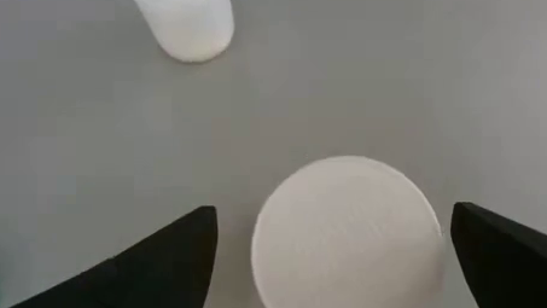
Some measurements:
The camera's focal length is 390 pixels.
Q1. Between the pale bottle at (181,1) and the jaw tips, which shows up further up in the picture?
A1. the pale bottle at (181,1)

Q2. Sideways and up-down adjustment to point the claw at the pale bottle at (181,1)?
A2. left: 5.1 centimeters and up: 5.8 centimeters

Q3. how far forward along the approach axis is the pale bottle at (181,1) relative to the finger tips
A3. 4.1 centimeters

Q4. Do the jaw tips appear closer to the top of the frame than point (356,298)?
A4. yes

